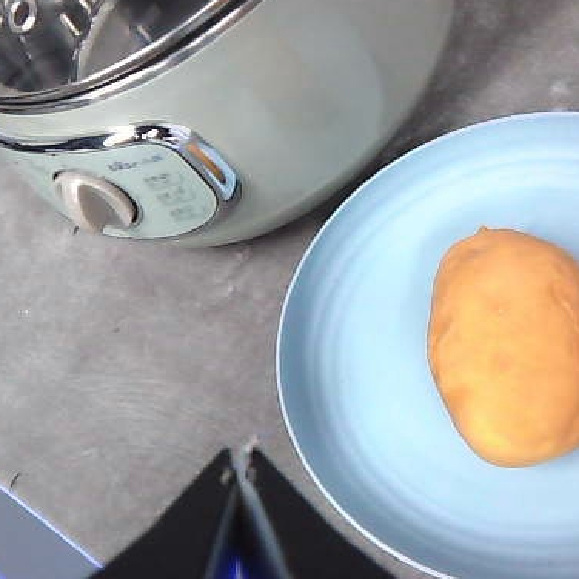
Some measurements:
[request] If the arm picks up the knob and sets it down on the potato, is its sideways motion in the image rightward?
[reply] yes
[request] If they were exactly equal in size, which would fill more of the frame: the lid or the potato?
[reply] the potato
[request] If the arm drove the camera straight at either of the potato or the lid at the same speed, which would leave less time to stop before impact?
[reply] the potato
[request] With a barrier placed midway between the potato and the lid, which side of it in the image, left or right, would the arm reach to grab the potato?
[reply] right
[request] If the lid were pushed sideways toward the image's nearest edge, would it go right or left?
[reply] left
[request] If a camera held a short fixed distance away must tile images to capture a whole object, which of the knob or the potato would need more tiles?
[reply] the potato
